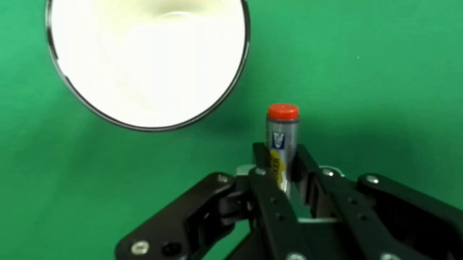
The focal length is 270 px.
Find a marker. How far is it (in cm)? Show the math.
Pixel: (283, 112)
Edge pixels: (268, 148), (295, 150)
Size in the image = sqrt((295 - 268)^2 + (150 - 148)^2) = 27 px
Physical size: about 1.6 cm
Depth = focal length * physical size / size in the image = 270 * 1.6 / 27 = 16.0 cm
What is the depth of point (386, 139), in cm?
21.2
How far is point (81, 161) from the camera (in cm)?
21.8
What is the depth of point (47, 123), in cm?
21.6
